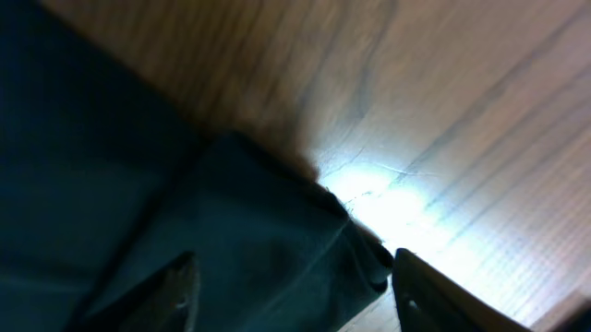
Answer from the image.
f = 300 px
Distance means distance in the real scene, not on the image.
- Measure pixel (235,126) to pixel (497,239), straight line. Tell me briefly.
- Straight-line distance, pixel (235,126) to pixel (497,239): 15.2 cm.
- Distance from pixel (280,191) to pixel (552,248)? Tell me briefly.
- The straight-line distance between pixel (552,248) and pixel (280,191) is 16.3 cm.
- What's the z-distance of pixel (280,191) from the camera? Tell me briefly.
- The camera's distance to pixel (280,191) comes out to 13.0 cm.
- What depth does the camera see pixel (29,233) at? Tell me briefly.
- The camera's distance to pixel (29,233) comes out to 12.8 cm.
- the depth at pixel (235,126)? Use a full sentence.
- From the look of it, pixel (235,126) is 12.4 cm from the camera.
- What's the depth to pixel (132,128)? Use a full sentence.
- From where the picture was taken, pixel (132,128) is about 11.9 cm away.
